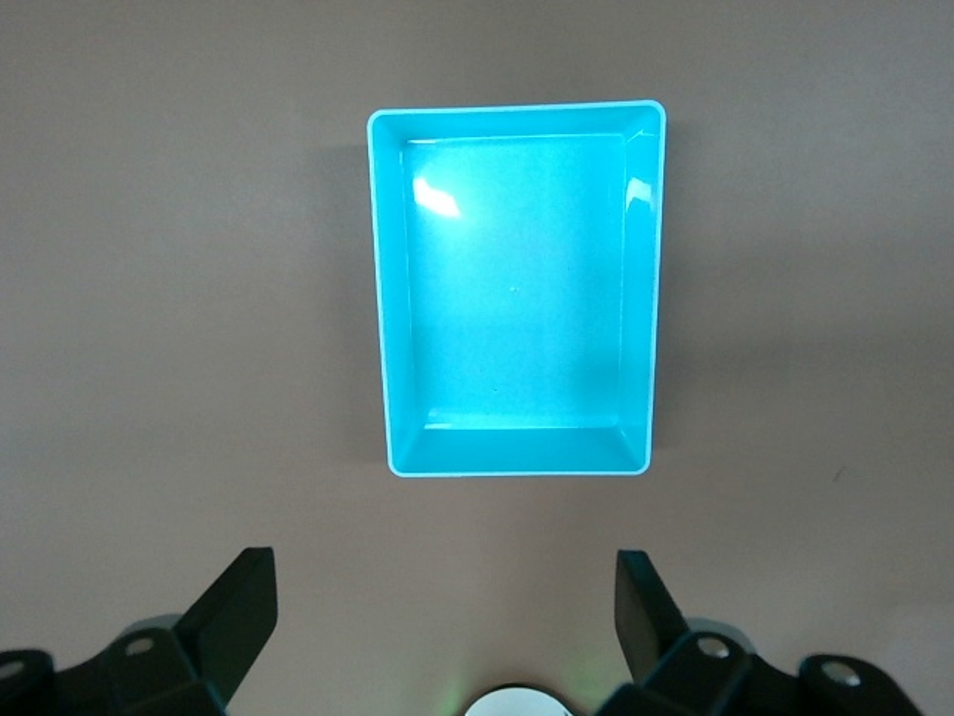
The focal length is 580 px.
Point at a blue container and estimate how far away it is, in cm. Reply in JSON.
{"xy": [517, 215], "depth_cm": 57.9}
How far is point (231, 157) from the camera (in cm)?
57.5
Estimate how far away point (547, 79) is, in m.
0.549
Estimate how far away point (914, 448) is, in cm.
62.3
